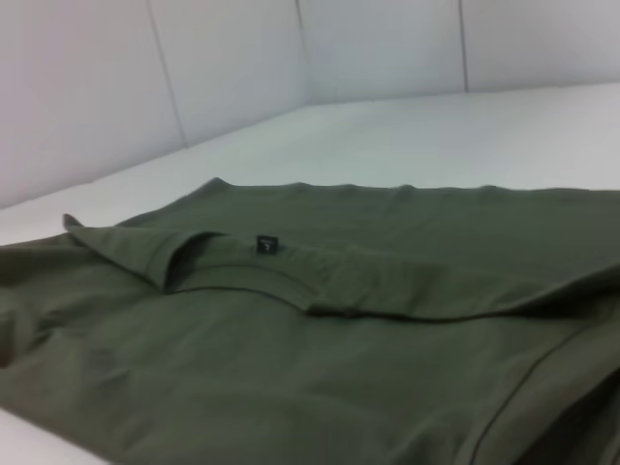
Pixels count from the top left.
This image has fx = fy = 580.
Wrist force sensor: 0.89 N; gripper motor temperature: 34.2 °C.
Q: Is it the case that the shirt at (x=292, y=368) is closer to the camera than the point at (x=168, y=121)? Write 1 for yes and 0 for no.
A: 1
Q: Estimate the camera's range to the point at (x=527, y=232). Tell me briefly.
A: Maybe 0.446 m.
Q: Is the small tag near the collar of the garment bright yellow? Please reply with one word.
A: Black
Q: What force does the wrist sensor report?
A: The wrist sensor reports a force of 0.89 N.
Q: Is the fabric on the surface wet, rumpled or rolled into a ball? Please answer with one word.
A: Rumpled
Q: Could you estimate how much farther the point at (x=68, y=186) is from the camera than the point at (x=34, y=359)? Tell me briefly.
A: Approximately 0.572 m.
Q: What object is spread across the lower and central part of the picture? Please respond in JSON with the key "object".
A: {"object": "dark green garment"}
